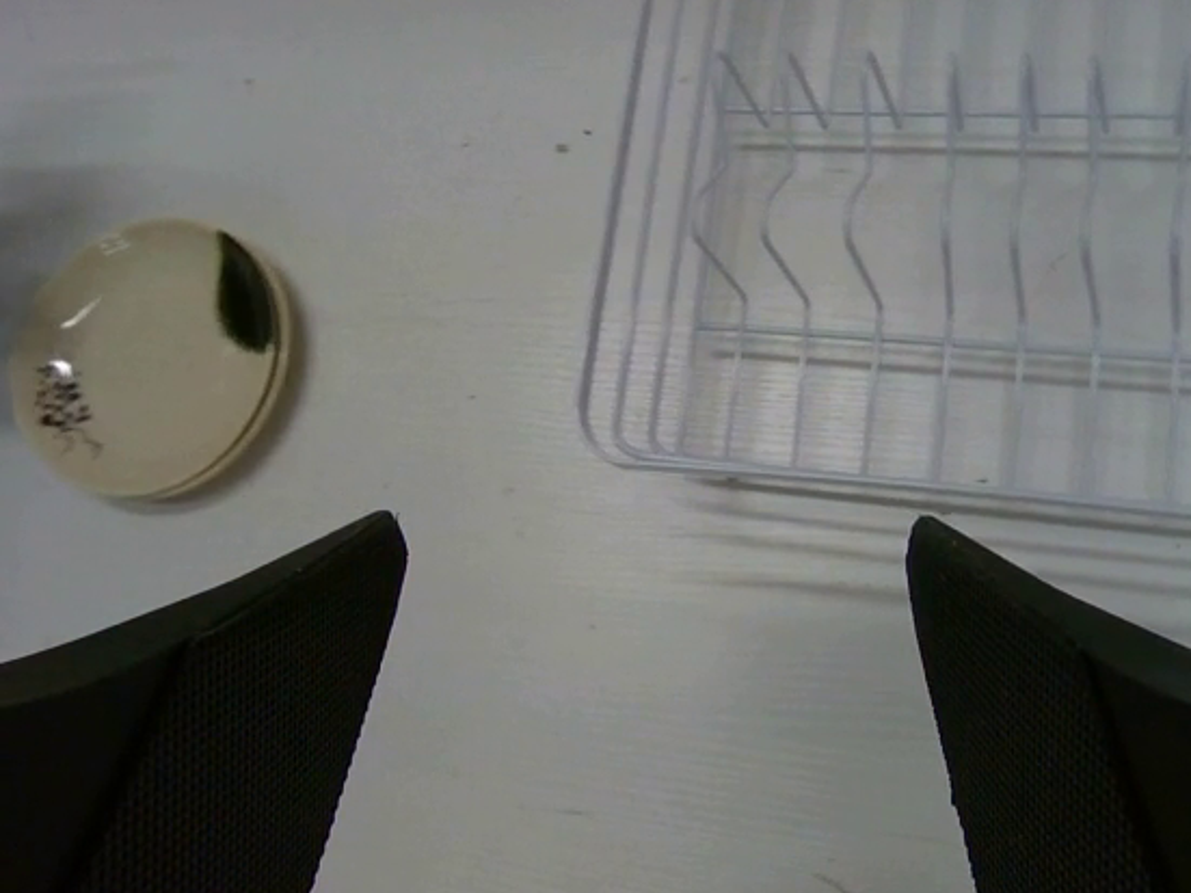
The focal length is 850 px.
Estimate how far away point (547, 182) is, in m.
0.443
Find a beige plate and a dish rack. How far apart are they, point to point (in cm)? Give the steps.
Beige plate: at (141, 360), depth: about 46.8 cm
Dish rack: at (997, 197), depth: about 39.6 cm
Gap across the image: about 45.6 cm
Depth gap = 46.8 - 39.6 = 7.2 cm
Total distance = sqrt(gap across the image^2 + depth gap^2) = sqrt(45.6^2 + 7.2^2) = 46.2 cm
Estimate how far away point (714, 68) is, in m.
0.438
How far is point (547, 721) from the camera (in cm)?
38.6
